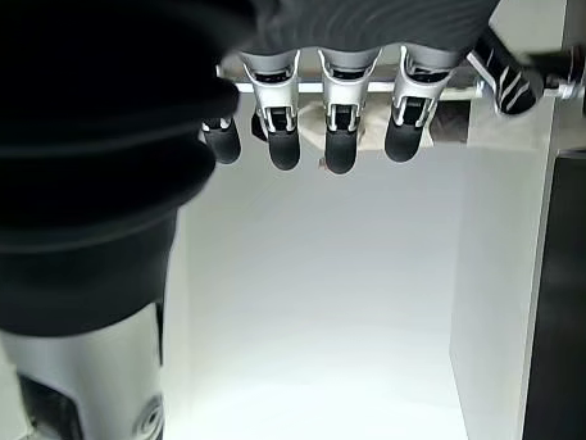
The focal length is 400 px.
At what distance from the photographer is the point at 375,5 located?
7.8 cm

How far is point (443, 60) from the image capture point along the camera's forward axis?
4.13 inches

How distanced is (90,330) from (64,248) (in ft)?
0.043

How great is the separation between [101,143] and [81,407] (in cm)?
3.9

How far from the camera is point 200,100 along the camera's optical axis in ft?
0.188

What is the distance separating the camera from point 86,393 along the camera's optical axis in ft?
0.194

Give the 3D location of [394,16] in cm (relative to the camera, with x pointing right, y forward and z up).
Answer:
(2.0, 8.1, 4.1)

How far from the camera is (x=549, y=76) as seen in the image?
0.320 m

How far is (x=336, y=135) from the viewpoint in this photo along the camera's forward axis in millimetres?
177

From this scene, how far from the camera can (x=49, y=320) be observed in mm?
53

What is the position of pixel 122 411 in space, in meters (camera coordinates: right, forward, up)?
(-0.026, 0.063, -0.029)

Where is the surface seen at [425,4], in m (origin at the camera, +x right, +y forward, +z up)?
(0.026, 0.079, 0.042)

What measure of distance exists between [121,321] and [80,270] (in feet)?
0.034

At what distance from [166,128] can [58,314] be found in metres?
0.028

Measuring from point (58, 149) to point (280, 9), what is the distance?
4.5 cm

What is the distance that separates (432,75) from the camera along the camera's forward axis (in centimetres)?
12.7

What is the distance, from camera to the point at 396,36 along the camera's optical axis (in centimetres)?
8.9
